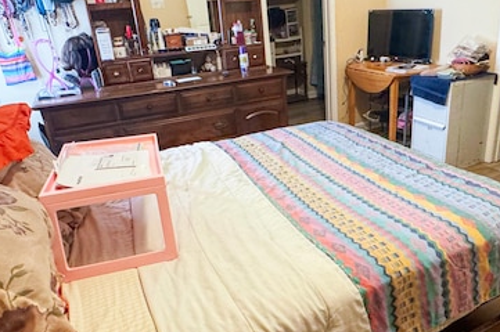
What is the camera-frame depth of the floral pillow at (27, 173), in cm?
138.9
